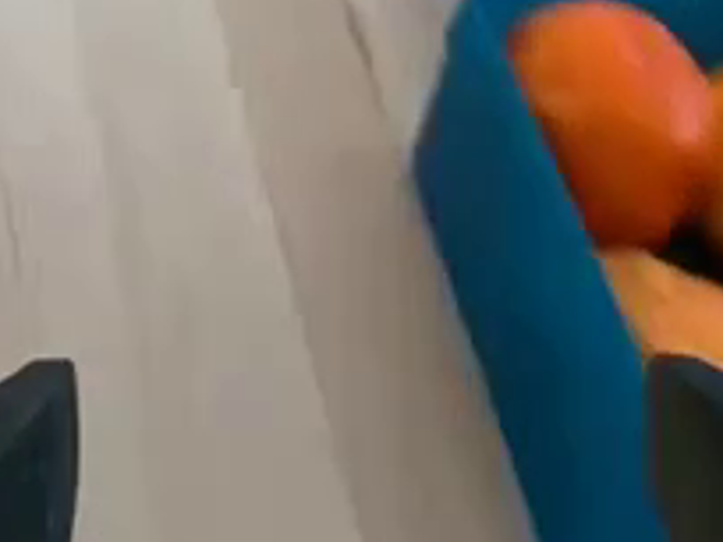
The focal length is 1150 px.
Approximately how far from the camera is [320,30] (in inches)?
15.12

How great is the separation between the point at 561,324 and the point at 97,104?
5.78 inches

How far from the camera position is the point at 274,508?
27.5cm

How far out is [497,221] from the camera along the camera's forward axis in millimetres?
305

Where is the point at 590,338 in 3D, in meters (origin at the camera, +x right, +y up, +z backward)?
(0.051, -0.015, -0.268)

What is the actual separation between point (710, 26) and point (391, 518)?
18.5 cm

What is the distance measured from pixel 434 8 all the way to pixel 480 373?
15.2 cm

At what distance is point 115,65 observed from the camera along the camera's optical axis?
34.2 centimetres

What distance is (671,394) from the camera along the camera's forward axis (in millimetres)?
105

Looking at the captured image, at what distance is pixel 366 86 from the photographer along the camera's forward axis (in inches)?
14.75

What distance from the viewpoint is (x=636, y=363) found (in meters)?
0.251

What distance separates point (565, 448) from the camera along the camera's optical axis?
28.2 cm

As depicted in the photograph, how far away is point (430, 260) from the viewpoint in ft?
1.113

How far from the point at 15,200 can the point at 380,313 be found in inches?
4.08

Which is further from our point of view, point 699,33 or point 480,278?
point 699,33

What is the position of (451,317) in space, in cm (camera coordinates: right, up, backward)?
(2.5, -1.3, -32.9)

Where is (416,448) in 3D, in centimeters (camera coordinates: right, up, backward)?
(1.3, -4.5, -30.0)

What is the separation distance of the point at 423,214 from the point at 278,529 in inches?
4.56

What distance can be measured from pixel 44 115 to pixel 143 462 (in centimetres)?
11.0
